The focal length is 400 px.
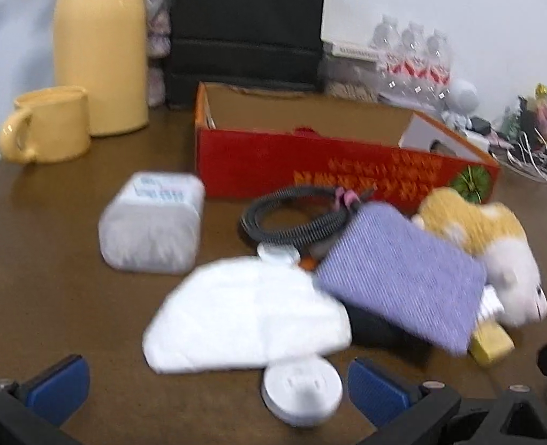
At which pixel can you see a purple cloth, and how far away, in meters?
(407, 278), 0.223 meters

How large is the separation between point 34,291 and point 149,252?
0.275ft

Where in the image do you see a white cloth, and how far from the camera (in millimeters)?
(246,313), 213 millimeters

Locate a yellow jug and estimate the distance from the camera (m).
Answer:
(101, 40), 0.448 m

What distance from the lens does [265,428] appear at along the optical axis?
0.171m

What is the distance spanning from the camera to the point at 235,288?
0.227m

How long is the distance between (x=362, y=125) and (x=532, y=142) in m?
0.586

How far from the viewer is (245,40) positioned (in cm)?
63.1

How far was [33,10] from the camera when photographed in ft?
2.023

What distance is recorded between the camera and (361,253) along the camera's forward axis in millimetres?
238

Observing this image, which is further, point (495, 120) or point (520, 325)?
point (495, 120)

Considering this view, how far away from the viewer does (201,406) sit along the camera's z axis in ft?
0.577

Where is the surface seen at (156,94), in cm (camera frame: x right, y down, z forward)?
(-20.1, -23.2, 66.2)

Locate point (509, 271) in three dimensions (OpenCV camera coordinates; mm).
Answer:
(167, 29, 243)

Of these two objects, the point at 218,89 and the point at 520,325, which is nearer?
the point at 520,325

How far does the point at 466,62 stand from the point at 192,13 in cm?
61.3

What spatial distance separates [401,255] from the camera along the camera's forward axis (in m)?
0.237

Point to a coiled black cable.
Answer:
(299, 214)

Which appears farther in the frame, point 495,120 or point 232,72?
point 495,120

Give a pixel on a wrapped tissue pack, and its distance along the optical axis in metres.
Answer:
[155, 222], 0.250 metres

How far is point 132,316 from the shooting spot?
8.75 inches

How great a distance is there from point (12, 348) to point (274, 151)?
258mm

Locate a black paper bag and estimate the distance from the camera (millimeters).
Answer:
(249, 19), 614 millimeters
